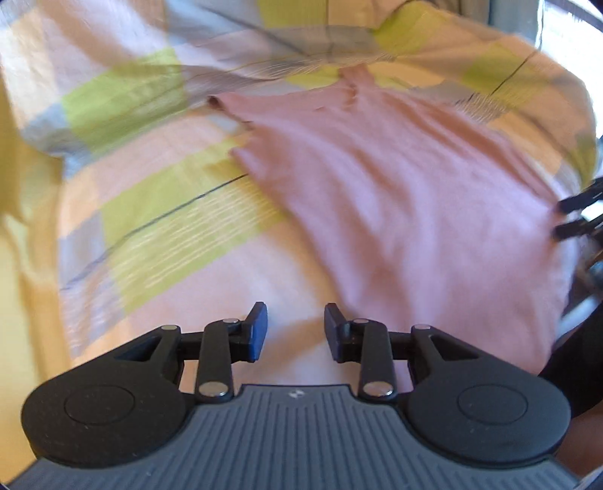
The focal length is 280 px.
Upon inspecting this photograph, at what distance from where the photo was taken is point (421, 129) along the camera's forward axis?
307 mm

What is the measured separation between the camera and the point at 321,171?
0.25 meters

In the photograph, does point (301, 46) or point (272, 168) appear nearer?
point (272, 168)

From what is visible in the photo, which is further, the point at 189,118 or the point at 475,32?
the point at 475,32

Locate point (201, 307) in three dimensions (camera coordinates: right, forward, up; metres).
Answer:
(-0.063, 0.179, -0.045)

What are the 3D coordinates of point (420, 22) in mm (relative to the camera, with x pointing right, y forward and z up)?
(295, 462, 512)

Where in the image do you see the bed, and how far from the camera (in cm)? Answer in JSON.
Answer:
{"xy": [158, 211], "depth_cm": 23.4}

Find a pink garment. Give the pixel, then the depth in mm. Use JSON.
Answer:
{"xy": [396, 211], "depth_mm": 218}

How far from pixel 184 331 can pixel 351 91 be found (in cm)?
39.1

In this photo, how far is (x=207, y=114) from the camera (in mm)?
349

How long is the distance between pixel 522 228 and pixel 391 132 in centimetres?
18.6

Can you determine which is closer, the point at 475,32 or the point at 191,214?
the point at 191,214

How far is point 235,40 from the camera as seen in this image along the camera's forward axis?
34.0cm

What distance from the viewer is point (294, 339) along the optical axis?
164 millimetres

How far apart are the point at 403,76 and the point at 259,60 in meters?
0.28

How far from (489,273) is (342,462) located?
208 mm

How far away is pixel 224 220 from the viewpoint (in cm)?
22.3

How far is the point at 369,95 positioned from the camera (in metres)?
0.37

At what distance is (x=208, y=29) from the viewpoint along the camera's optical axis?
11.78 inches
